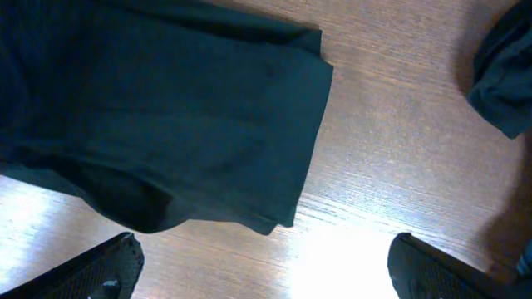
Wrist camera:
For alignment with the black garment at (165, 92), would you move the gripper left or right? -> Left
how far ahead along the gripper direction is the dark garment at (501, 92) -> 0.199 m
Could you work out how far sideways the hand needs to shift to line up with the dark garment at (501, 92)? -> 0.239 m right
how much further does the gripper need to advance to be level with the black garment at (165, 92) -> 0.234 m
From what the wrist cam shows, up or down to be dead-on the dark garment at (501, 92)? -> Up
